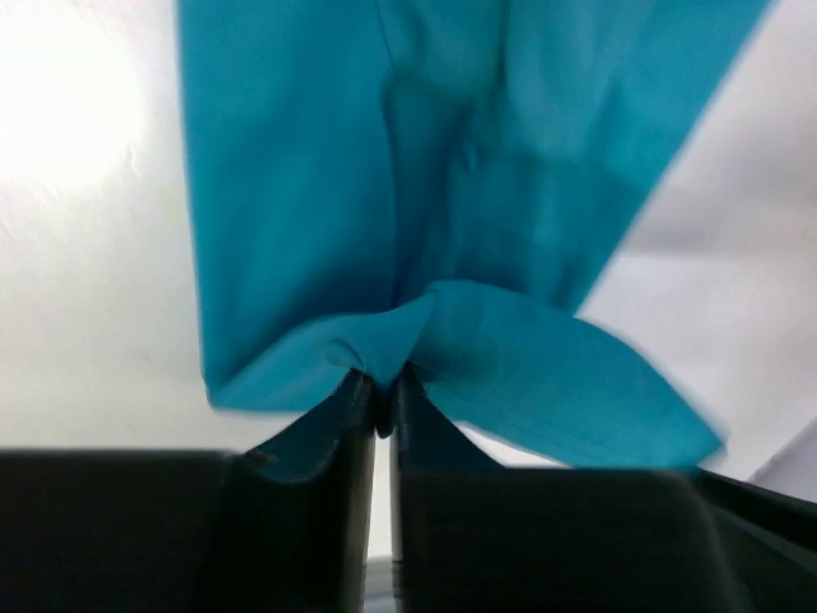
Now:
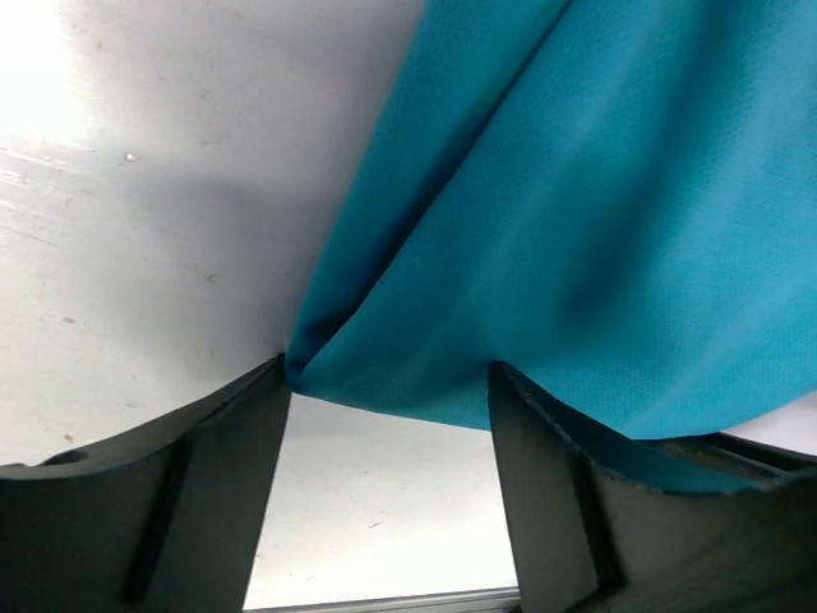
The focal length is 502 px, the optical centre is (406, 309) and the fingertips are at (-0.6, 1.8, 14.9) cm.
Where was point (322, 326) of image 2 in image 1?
[208, 366]
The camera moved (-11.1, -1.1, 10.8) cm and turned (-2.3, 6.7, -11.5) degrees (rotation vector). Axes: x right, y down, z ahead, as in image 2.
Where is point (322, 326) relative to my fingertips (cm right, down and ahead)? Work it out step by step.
Match in image 1: (208, 366)
Lens distortion: small
With the camera's turn undone = (208, 366) rotated by (2.3, -6.7, 11.5) degrees = (132, 300)
Disparity in x = 132 - 322 = -190 px
Pixels from centre = 132 - 406 = -274 px
Depth = (focal length * move right - pixels from centre * move ahead) / disparity = (502 * (-11.1) - (-274) * 10.8) / (-190) = (-5572.2 - (-2959.2)) / (-190) = -2613 / (-190) = 13.8 cm
Right of the camera = (x - centre x) * depth / focal length = (322 - 406) * 13.8 / 502 = -2.3 cm
Down from the camera = (y - centre y) * depth / focal length = (326 - 309) * 13.8 / 502 = 0.5 cm
From the fingertips = (right, down, depth) - fingertips = (-2.3, 0.5, 13.8) - (-0.6, 1.8, 14.9) = (-1.7, -1.3, -1.1) cm
Between the fingers? maybe
